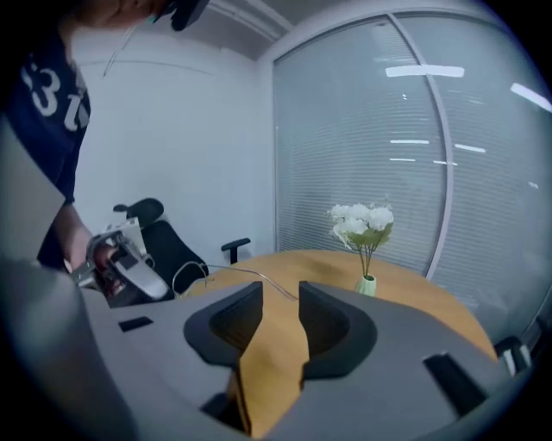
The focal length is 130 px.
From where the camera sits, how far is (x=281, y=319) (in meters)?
0.284

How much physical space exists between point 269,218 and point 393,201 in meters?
0.887

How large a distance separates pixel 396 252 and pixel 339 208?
0.557m

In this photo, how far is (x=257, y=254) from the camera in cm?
133.4

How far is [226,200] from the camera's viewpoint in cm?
103.1

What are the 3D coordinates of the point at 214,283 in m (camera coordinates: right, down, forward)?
(-0.222, 0.230, 0.403)

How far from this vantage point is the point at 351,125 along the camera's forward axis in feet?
1.873

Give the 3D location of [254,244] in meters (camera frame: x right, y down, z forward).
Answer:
(-0.243, 0.266, 1.316)

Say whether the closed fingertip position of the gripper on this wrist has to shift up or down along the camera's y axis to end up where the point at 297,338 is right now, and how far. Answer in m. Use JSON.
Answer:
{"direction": "down", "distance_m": 0.218}

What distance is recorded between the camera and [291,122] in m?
0.833

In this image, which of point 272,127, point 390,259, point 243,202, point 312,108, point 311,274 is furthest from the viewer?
point 243,202

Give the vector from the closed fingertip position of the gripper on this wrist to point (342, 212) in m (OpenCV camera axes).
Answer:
(0.154, -0.067, 0.170)

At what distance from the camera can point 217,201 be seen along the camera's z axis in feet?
3.224

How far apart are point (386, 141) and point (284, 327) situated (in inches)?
33.50

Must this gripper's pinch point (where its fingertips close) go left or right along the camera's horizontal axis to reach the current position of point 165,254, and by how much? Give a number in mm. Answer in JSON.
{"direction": "left", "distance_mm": 654}

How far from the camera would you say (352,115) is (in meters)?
0.551

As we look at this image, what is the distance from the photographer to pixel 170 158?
0.686 m

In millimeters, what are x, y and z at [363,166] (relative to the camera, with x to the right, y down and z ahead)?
(449, -272, 585)

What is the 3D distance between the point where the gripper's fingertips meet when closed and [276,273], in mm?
406

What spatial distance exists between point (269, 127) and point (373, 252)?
1.158 metres

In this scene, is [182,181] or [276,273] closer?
[276,273]

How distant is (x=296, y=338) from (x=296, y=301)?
0.372ft

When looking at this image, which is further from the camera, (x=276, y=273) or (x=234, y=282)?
(x=276, y=273)

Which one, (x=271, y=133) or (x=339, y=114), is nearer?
(x=339, y=114)

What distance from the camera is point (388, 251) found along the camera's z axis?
1.810 feet

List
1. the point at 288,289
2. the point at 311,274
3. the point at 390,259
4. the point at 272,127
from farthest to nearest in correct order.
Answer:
the point at 272,127
the point at 390,259
the point at 311,274
the point at 288,289

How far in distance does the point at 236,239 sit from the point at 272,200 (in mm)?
490
